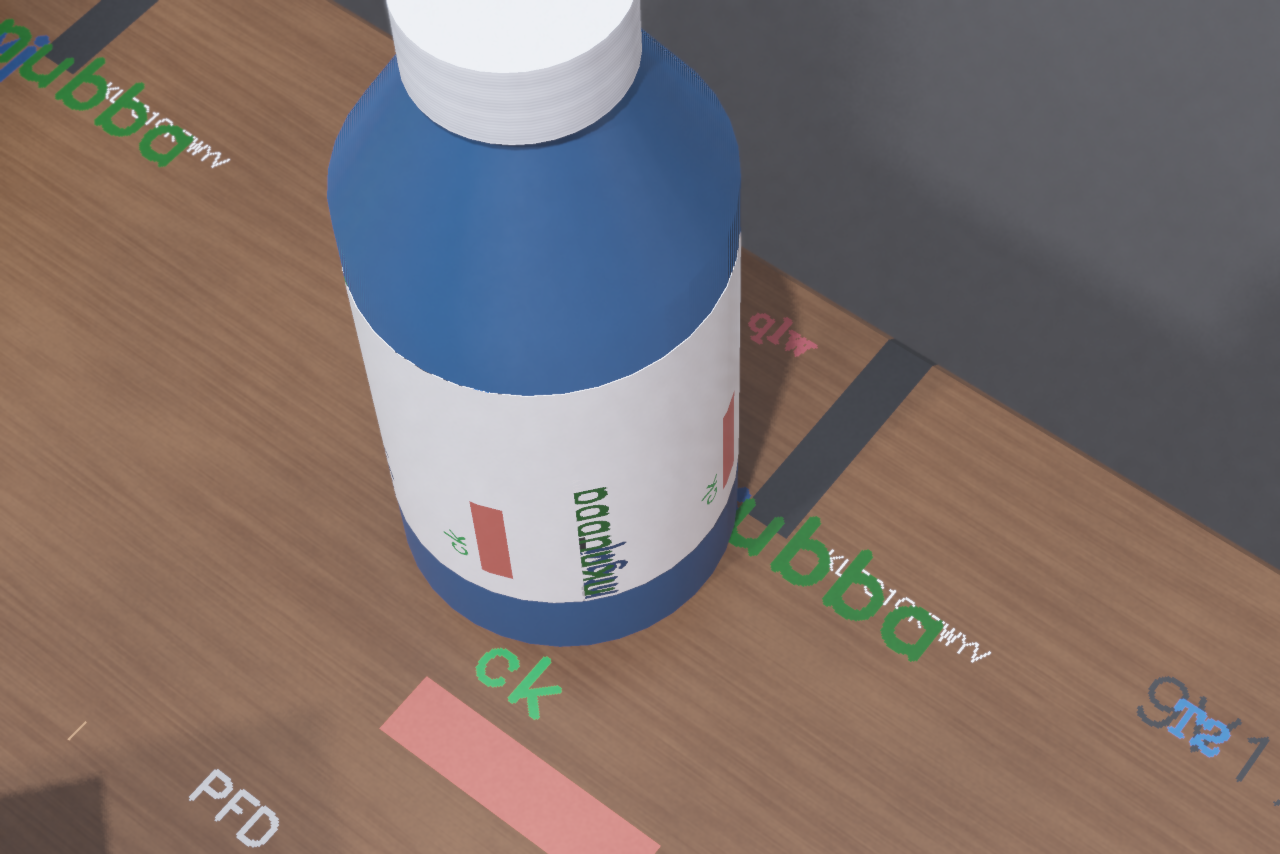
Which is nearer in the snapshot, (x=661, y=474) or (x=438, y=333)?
(x=438, y=333)

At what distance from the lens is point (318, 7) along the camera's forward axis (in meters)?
0.43

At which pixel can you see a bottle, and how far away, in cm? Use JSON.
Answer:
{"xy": [547, 310], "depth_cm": 28.8}

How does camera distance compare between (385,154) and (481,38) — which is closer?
(481,38)

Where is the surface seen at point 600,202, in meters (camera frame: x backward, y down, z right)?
(-0.283, -0.027, -0.005)

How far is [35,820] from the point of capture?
349 millimetres

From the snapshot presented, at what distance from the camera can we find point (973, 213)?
0.78m

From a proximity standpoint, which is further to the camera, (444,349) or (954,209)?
(954,209)

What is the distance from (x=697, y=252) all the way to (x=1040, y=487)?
0.340 ft

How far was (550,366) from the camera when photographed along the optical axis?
29.4 centimetres

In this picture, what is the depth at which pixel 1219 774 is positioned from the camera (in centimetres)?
34.7

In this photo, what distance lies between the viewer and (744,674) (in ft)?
1.18

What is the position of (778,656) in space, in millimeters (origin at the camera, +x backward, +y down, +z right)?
(-360, 36, 22)

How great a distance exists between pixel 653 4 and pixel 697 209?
0.54 meters

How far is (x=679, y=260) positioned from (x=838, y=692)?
9.2cm

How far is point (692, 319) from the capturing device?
302 mm

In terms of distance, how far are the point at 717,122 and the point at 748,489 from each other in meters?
0.09

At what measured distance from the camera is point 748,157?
850 millimetres
